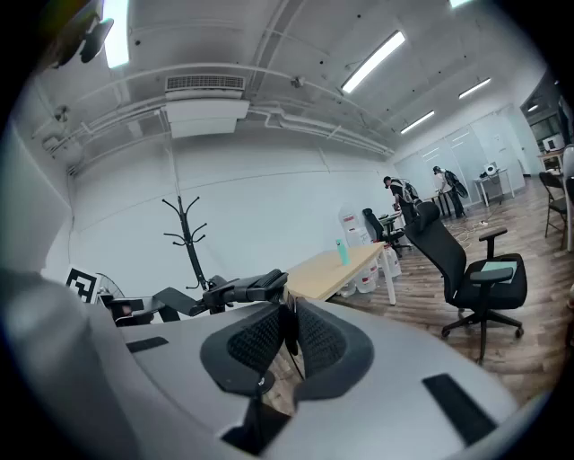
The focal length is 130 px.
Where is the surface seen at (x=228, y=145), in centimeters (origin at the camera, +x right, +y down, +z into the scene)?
(-99.1, -140.4, 191.2)

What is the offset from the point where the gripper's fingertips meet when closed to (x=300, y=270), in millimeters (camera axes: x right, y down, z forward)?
(155, 423, 1498)

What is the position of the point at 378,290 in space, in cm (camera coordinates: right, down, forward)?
(136.3, 89.2, 174.0)

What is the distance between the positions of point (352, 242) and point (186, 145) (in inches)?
130.27

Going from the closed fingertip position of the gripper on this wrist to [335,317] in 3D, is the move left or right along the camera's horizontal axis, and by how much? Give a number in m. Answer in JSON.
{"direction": "right", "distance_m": 0.035}

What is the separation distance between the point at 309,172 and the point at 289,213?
104.1 centimetres

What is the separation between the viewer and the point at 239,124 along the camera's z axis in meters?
2.098

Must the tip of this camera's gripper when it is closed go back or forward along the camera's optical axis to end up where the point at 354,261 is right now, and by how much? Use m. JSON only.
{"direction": "forward", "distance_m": 1.053}

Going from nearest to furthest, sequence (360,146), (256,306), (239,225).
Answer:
(256,306) → (239,225) → (360,146)

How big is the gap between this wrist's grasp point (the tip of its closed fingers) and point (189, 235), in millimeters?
1151

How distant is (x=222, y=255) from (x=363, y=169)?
4.265 metres

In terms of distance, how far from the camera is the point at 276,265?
1824 mm

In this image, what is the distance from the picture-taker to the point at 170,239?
1318 mm

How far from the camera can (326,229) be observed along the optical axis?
237.3 centimetres

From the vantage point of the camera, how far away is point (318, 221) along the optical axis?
2.334 metres

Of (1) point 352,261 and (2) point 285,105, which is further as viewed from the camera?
(2) point 285,105

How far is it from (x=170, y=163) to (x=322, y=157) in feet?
9.486

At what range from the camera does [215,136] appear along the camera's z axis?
1.844 m

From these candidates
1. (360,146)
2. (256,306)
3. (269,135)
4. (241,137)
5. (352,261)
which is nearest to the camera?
(256,306)

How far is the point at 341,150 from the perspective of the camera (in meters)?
3.285

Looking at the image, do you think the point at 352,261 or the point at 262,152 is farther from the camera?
the point at 262,152

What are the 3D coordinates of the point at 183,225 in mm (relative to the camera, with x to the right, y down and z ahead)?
(-854, -53, 943)

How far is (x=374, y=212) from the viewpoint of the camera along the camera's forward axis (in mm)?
3238

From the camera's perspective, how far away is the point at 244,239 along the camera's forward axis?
5.642 ft

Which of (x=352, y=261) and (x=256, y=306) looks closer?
(x=256, y=306)

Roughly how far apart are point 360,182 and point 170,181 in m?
4.051

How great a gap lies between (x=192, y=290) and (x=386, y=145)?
6.607m
